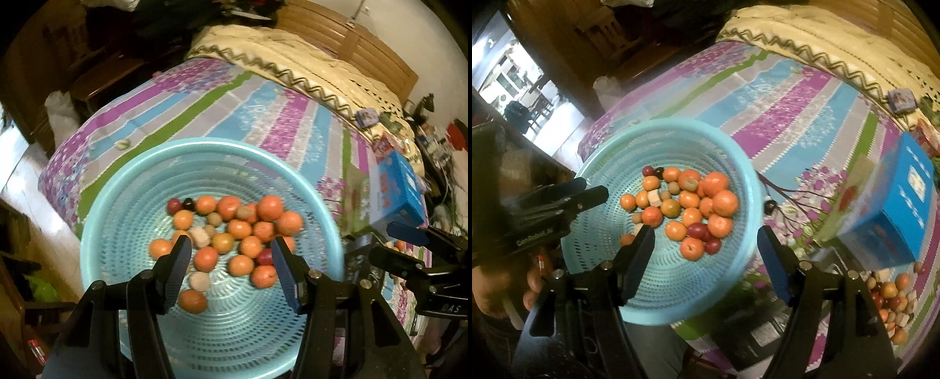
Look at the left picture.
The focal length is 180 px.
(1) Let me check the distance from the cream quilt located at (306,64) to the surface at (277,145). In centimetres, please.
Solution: approximately 66.7 centimetres
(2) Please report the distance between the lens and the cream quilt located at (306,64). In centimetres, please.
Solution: approximately 70.3 centimetres
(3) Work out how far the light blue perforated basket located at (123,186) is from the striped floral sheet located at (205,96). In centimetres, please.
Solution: approximately 40.1 centimetres
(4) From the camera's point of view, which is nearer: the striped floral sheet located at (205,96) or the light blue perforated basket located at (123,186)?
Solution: the light blue perforated basket
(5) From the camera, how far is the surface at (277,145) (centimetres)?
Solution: approximately 45.1 centimetres
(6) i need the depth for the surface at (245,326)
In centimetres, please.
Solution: approximately 22.9 centimetres
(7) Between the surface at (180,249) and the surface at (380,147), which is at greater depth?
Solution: the surface at (380,147)
